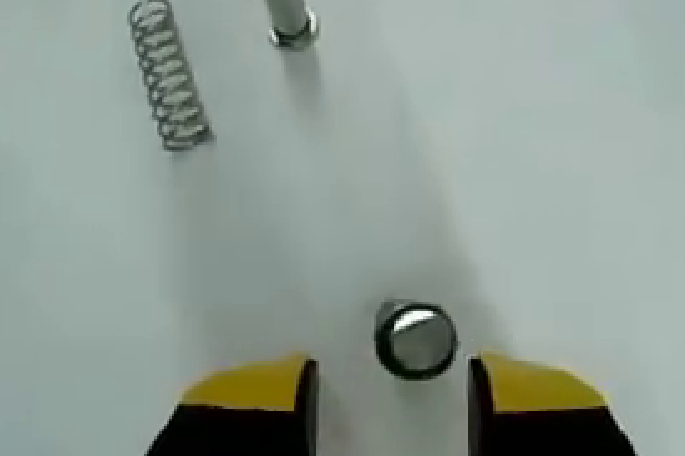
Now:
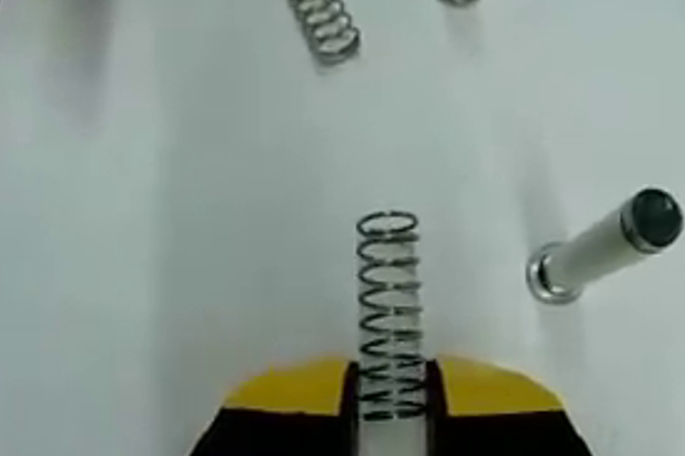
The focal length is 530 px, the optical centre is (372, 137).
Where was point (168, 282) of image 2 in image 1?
[30, 105]
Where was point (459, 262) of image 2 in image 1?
[227, 39]
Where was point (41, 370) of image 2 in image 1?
out of view
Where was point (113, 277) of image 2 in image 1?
out of view
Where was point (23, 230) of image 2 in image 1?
out of view
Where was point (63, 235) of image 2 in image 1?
out of view
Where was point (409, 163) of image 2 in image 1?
out of view
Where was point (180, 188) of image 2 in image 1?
[37, 40]
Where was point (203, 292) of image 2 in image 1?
[52, 105]
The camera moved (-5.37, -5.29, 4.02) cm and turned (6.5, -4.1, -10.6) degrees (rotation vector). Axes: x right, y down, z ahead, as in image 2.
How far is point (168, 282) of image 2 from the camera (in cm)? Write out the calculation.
Match in image 1: (30, 105)
Lens distortion: too large to triangulate
Estimated depth ~ 13.2 cm
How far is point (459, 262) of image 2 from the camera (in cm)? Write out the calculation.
Match in image 1: (227, 39)
Lens distortion: small
Corrected for the turn = (227, 39) rotated by (-6.5, 4.1, 10.6) degrees = (283, 80)
Shift in y = 80 - 262 = -182 px
Pixels from centre = 80 - 137 = -57 px
Depth = (focal length * move down - pixels from centre * move ahead) / shift = (530 * (-5.29) - (-57) * 4.02) / (-182) = (-2803.7 - (-229.14)) / (-182) = -2574.56 / (-182) = 14.1 cm
